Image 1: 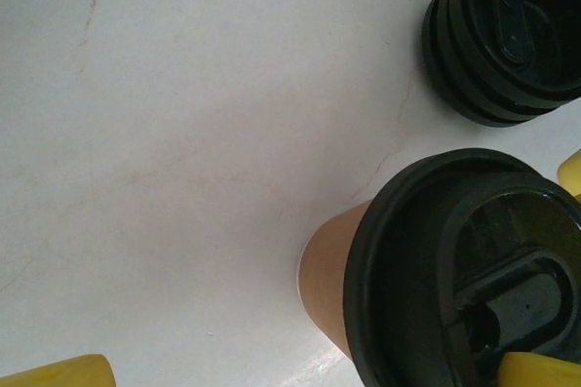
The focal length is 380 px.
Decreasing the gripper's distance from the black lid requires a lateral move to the right.
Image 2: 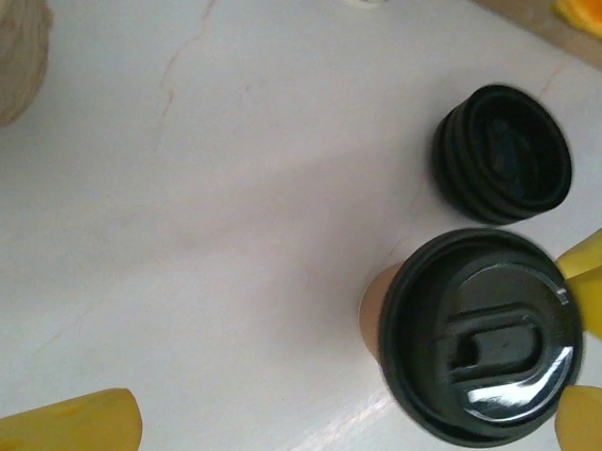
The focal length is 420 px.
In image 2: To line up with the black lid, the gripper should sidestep right.
